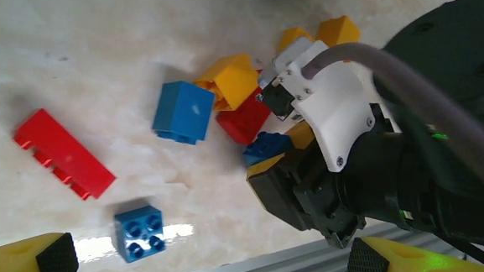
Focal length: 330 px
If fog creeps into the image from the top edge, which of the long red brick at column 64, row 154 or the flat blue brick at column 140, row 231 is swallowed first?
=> the long red brick
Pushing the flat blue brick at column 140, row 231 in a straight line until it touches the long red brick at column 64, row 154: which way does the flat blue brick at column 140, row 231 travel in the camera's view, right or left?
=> left
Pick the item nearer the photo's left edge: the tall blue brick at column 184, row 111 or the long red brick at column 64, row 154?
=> the long red brick
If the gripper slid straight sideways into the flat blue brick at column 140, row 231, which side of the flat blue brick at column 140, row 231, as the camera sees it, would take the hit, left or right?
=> right
